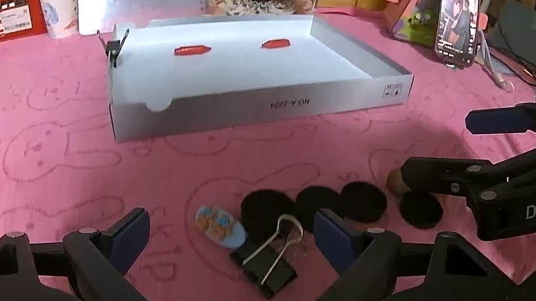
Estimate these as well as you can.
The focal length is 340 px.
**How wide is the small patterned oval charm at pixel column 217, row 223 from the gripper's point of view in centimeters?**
1.9

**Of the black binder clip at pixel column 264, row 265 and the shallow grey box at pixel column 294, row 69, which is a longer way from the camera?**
shallow grey box

